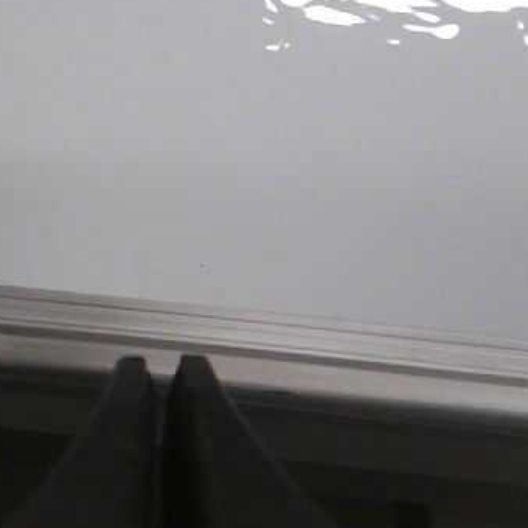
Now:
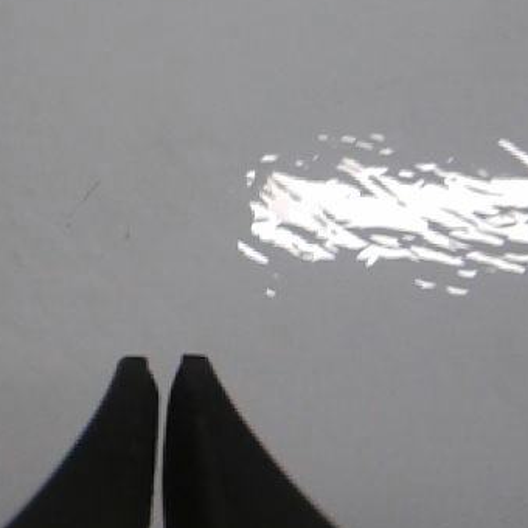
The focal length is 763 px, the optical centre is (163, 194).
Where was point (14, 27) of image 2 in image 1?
out of view
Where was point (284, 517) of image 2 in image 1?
on the gripper
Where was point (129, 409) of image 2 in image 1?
on the gripper
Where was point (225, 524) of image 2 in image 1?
on the gripper
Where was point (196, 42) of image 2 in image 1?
out of view
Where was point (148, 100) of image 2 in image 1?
out of view
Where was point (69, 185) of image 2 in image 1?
out of view
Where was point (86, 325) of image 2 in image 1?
out of view
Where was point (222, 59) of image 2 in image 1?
out of view
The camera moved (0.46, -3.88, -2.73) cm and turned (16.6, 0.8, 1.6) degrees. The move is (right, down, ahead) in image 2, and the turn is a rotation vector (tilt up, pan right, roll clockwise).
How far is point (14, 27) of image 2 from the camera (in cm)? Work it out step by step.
Match in image 1: out of view, so can't triangulate
Estimated depth ≈ 28.6 cm
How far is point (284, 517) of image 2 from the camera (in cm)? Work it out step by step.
Match in image 1: it moves with the camera, so can't triangulate
Estimated depth ≈ 7.3 cm
